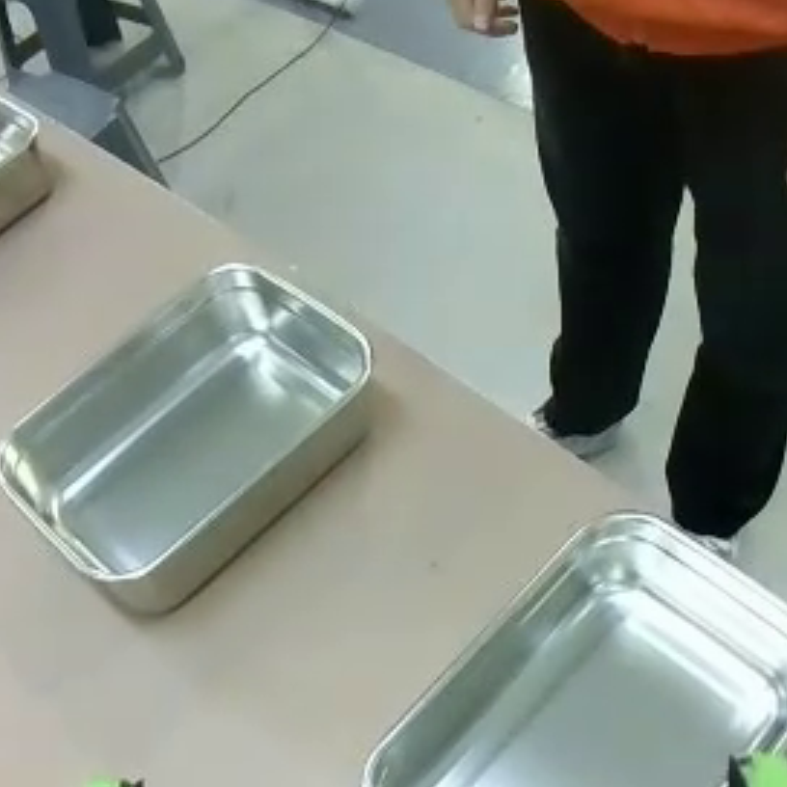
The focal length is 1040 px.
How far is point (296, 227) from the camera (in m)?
1.97
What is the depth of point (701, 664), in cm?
46.7
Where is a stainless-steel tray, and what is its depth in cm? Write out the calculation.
Position in the image: (154, 470)
Endpoints: (60, 549), (326, 308)
Size in pixels = √((326 − 60)² + (549 − 308)²) = 359 px
Real size ≈ 19.0 cm
Distance from the camera = focal length × real size ÷ size in pixels = 1040 × 19.0 ÷ 359 = 55.0 cm
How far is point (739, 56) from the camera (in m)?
0.73
